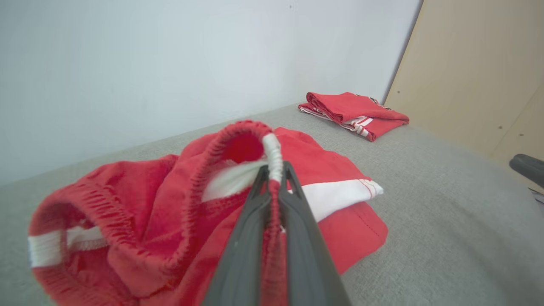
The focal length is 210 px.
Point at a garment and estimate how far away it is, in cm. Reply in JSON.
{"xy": [348, 109], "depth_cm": 39.4}
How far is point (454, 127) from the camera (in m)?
1.023
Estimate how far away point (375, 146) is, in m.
0.347
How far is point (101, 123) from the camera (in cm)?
38.9
